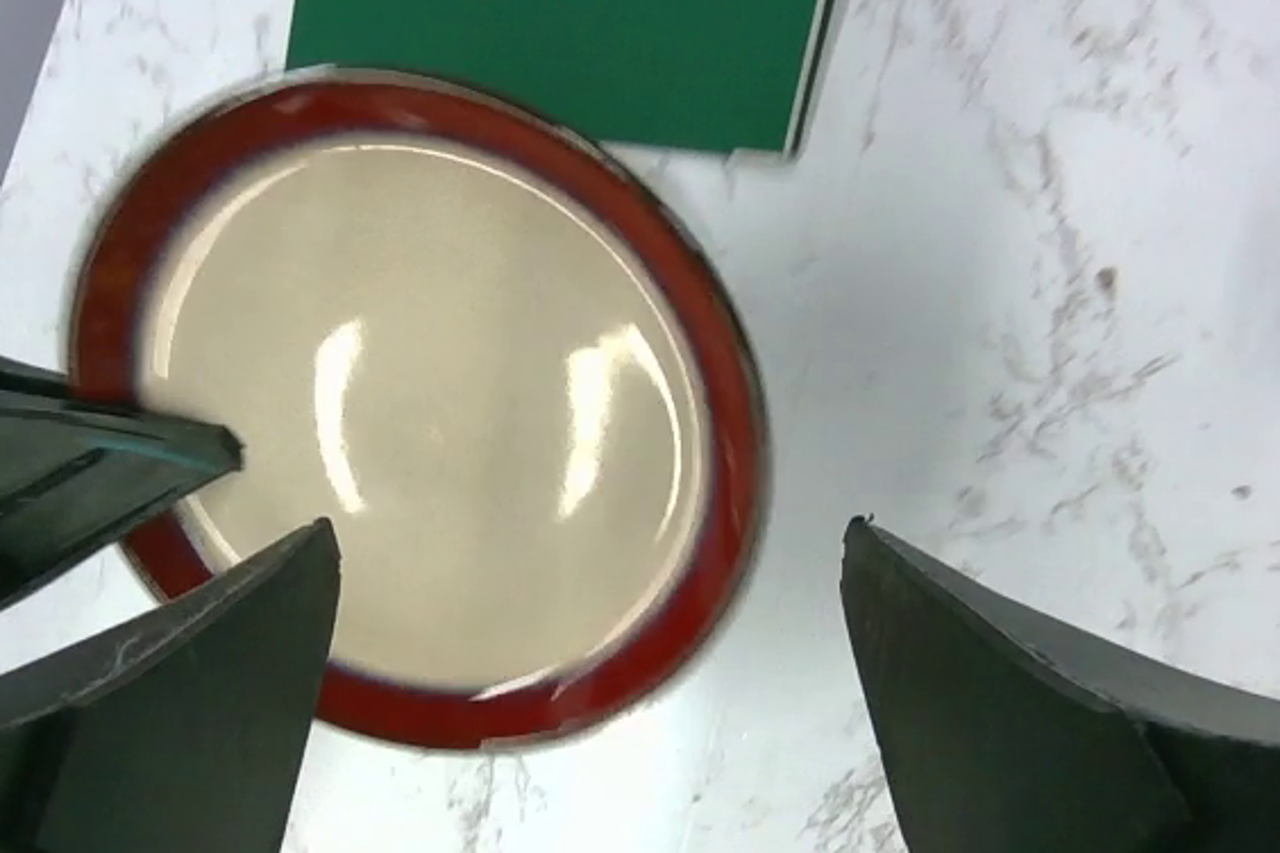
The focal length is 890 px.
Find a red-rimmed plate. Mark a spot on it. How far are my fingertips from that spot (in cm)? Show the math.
Where the fingertips would meet: pixel (588, 547), depth ≈ 14.9 cm
Red-rimmed plate: pixel (470, 352), depth ≈ 25.8 cm
Forward = object depth - fingertip depth = 25.8 - 14.9 = 10.9 cm
Right of the fingertips ≈ -3.5 cm
Down from the fingertips ≈ -4.1 cm
Straight-line distance = sqrt(forward^2 + right^2 + down^2) = sqrt(10.9^2 + (-3.5)^2 + (-4.1)^2) = 12.2 cm
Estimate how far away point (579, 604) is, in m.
0.27
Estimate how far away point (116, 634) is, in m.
0.10
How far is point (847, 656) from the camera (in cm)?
37.6
